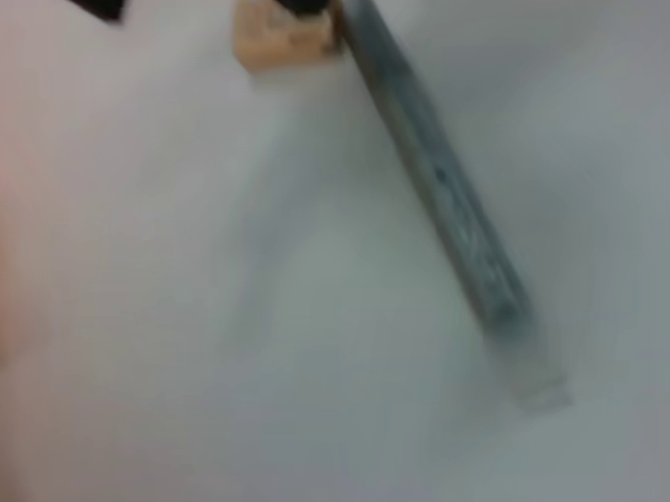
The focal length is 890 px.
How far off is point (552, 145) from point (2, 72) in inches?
7.61

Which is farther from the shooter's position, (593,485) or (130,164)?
(130,164)

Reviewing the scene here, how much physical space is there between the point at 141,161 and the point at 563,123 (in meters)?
0.132

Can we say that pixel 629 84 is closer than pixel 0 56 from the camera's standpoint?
Yes

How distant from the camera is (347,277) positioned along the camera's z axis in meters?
0.255

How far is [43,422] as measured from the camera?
0.268m

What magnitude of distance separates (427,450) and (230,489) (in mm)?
56

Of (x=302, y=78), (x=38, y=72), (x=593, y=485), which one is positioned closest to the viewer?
(x=593, y=485)

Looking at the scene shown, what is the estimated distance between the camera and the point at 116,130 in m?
0.295

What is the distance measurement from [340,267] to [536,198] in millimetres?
58

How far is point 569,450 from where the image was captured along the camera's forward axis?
22.2 cm

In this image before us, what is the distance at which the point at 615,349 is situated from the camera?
0.746ft

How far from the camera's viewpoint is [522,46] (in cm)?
26.3

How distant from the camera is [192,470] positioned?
24.9 cm

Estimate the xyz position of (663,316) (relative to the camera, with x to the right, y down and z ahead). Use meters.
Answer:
(0.083, 0.017, 0.227)

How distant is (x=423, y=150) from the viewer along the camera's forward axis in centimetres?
24.6

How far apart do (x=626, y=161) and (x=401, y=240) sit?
0.064 meters

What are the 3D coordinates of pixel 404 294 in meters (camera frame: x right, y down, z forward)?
(0.019, 0.012, 0.248)

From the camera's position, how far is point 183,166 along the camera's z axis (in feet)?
0.930

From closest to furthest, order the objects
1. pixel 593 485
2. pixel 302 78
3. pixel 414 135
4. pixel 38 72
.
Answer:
pixel 593 485
pixel 414 135
pixel 302 78
pixel 38 72

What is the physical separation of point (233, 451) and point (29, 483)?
0.211 ft

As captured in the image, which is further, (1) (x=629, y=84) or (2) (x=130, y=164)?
(2) (x=130, y=164)

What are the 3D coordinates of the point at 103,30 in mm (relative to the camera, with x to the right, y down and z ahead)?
(-80, -76, 311)
